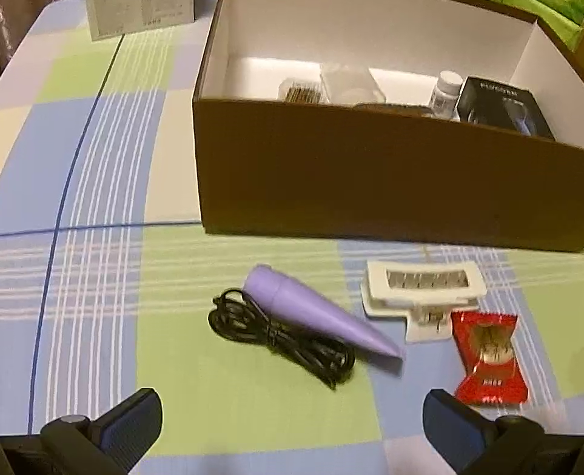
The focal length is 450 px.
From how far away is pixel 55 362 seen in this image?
0.849 feet

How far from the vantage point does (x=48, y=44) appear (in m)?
0.480

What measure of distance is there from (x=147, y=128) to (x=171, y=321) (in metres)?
0.197

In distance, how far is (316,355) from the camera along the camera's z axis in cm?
26.7

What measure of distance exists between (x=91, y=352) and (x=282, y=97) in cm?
26.9

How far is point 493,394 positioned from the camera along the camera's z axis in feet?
0.841

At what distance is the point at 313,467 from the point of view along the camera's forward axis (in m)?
0.238

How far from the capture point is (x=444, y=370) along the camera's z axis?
284mm

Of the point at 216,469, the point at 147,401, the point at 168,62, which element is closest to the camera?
the point at 147,401

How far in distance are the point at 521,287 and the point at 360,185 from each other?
164 mm

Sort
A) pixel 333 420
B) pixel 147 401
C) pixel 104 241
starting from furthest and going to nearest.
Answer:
pixel 104 241
pixel 333 420
pixel 147 401

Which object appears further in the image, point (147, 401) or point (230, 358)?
point (230, 358)

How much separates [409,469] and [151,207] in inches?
10.36

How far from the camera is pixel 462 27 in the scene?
435 mm

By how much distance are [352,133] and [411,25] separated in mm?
264

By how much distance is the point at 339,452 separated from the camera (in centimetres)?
24.5

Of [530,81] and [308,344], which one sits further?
[530,81]

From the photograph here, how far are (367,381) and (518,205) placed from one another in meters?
0.172

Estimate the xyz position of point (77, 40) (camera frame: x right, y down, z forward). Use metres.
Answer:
(-0.266, -0.254, 0.486)

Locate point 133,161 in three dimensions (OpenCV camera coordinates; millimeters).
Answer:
(-135, -67, 369)

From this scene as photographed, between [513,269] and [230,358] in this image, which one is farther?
[513,269]

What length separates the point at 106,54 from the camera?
468 millimetres

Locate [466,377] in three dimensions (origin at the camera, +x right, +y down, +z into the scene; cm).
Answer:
(11.1, 8.6, 26.2)
